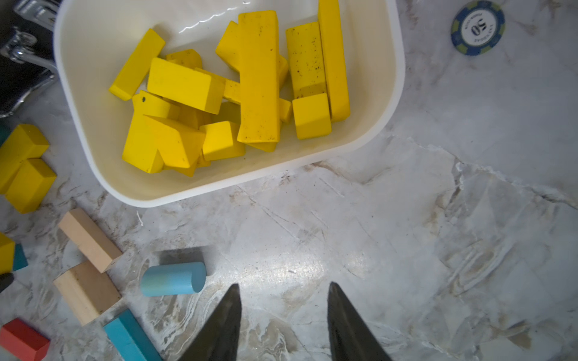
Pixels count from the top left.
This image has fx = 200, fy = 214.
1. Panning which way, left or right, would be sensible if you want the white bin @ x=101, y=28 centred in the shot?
left
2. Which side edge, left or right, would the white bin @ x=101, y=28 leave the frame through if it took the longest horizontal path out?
right
